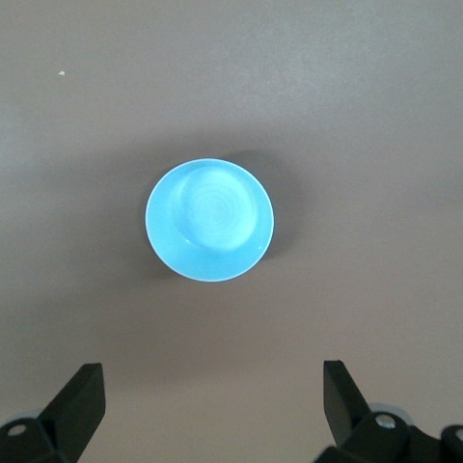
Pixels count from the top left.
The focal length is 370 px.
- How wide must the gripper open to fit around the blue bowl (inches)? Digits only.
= 4.8
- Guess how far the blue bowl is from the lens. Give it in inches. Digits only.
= 15.4
